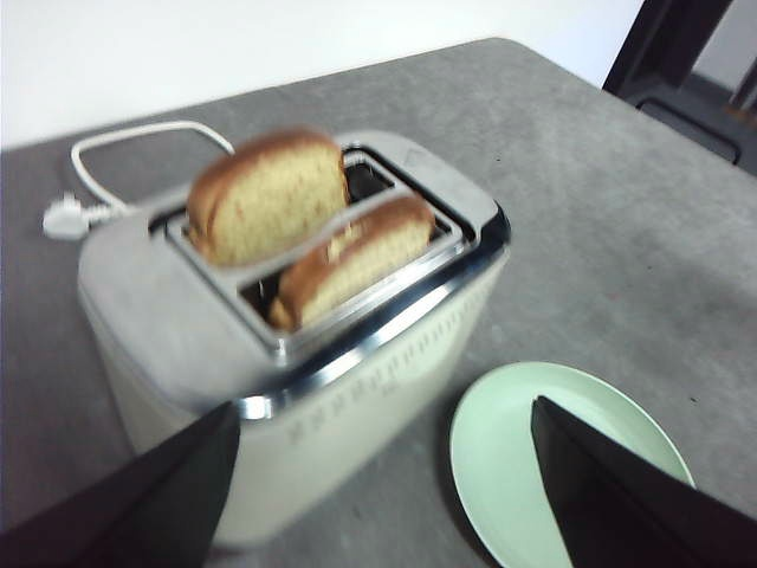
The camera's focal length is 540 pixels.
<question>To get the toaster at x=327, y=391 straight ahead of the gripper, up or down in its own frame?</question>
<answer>Down</answer>
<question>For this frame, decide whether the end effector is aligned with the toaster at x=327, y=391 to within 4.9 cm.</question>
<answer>No</answer>
